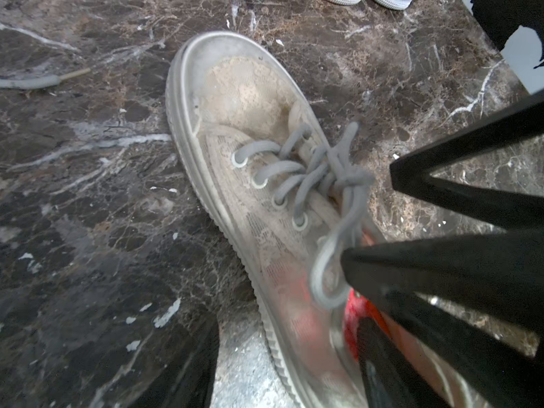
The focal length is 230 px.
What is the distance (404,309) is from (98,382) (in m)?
0.158

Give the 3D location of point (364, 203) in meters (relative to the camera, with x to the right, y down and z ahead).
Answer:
(0.039, 0.000, 0.093)

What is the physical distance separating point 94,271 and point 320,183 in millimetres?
138

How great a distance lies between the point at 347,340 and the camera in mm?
104

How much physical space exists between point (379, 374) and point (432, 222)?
0.193m

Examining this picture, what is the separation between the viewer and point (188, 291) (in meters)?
0.151

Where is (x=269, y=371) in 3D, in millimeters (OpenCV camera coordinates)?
(-1, 102, 152)

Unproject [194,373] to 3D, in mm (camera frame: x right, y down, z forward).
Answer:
(-24, 50, 75)

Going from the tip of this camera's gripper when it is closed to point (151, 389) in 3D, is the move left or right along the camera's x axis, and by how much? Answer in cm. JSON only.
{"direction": "left", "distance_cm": 3.8}

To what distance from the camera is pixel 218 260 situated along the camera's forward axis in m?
0.160

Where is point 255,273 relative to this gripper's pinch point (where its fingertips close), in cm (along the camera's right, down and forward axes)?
(-1.3, -1.6, 2.0)

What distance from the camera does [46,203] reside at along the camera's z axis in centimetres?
14.2

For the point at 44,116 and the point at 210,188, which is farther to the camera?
the point at 44,116

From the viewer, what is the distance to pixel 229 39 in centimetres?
14.1

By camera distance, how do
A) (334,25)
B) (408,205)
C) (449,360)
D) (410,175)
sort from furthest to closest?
1. (334,25)
2. (408,205)
3. (410,175)
4. (449,360)

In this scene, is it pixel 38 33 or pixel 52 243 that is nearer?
pixel 52 243

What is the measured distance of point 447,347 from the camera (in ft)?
0.193

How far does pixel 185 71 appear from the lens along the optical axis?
13.1 centimetres

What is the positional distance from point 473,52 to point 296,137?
0.386 metres

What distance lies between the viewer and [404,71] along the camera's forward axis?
0.262 m

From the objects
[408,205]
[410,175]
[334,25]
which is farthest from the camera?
[334,25]

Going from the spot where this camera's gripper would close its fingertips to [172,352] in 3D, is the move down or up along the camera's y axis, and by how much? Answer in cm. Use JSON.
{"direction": "down", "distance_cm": 3.4}

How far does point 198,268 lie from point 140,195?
59 millimetres

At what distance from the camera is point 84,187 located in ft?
0.490

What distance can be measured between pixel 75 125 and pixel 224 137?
0.357ft

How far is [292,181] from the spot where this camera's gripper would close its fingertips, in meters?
0.060

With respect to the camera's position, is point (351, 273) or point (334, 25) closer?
point (351, 273)
